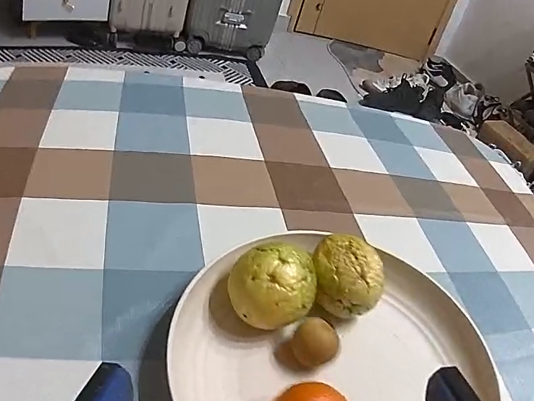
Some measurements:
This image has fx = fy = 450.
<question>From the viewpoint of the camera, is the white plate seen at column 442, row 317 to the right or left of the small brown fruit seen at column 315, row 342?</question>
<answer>right</answer>
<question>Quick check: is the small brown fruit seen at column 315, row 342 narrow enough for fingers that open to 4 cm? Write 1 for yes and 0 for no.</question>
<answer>1</answer>
